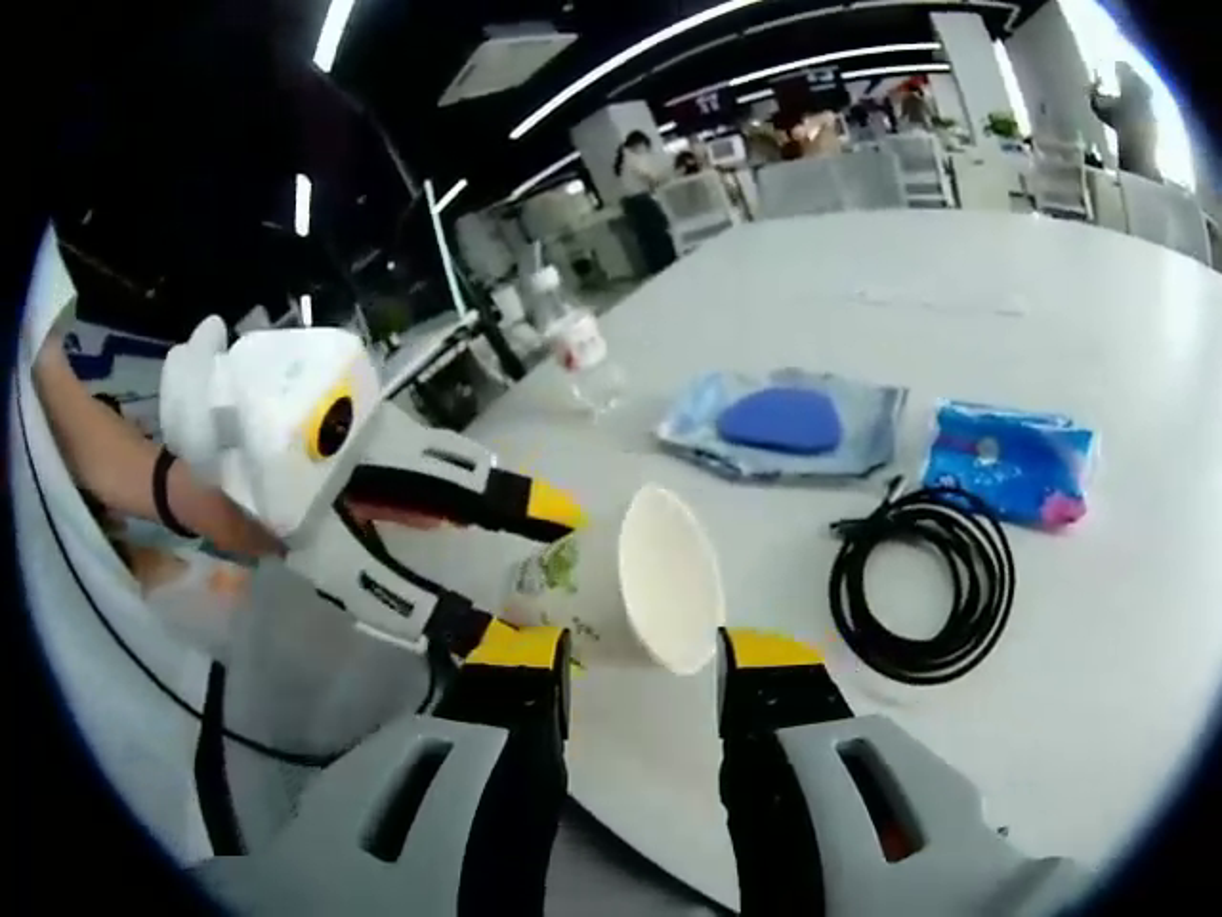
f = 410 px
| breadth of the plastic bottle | 5.5 cm |
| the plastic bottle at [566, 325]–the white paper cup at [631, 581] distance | 33.1 cm |
